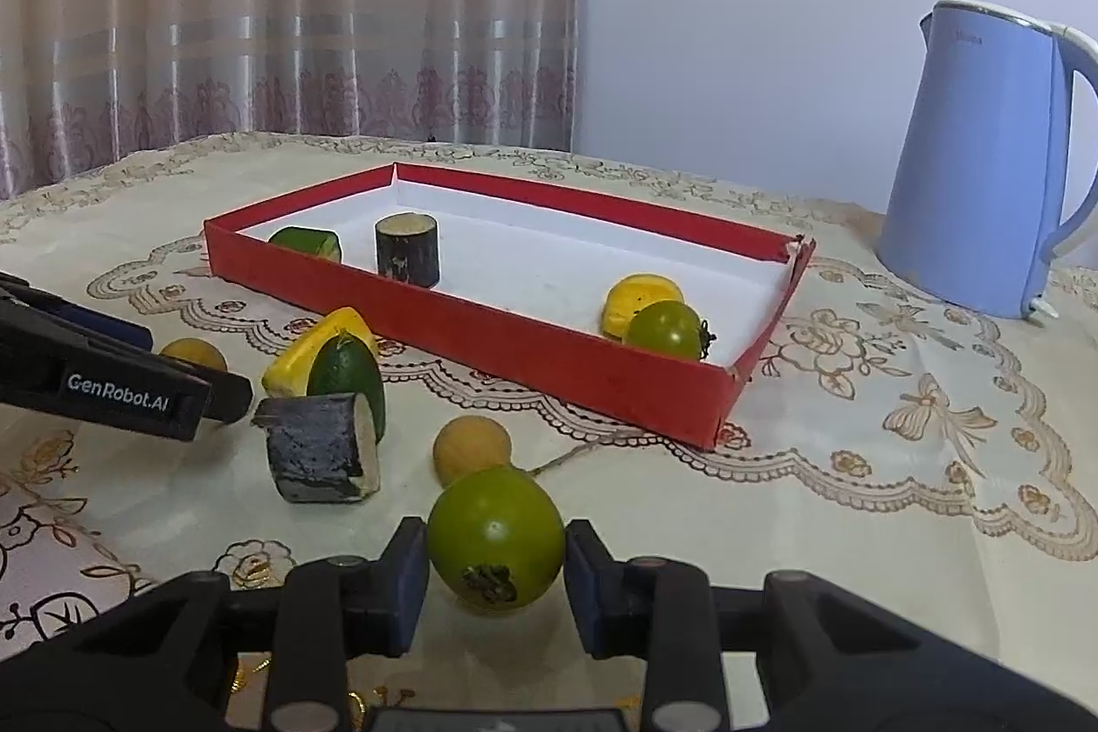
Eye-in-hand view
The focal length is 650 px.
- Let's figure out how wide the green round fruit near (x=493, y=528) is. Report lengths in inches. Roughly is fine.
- Approx. 1 in.
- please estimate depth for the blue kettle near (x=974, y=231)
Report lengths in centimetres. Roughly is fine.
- Approx. 37 cm.
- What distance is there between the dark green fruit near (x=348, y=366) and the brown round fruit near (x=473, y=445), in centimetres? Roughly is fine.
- Approx. 5 cm.
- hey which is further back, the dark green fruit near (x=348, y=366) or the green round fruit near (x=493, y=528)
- The dark green fruit.
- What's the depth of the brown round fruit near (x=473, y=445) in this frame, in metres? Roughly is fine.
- Approx. 0.21 m.
